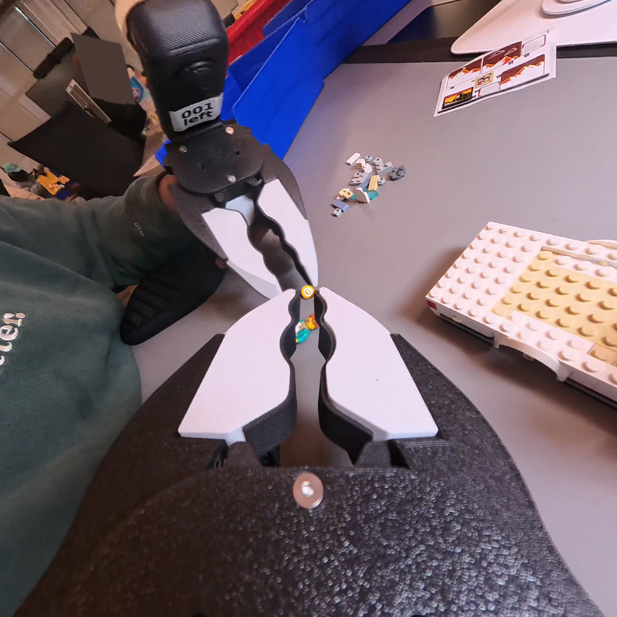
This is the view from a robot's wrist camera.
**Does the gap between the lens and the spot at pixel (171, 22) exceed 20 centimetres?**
No.

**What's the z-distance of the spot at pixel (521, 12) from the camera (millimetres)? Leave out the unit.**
294

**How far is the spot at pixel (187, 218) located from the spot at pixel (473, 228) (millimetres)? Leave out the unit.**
213

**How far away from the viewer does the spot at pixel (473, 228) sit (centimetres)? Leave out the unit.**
19.3

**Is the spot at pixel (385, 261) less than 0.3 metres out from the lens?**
Yes.

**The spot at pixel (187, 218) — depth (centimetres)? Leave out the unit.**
19.3

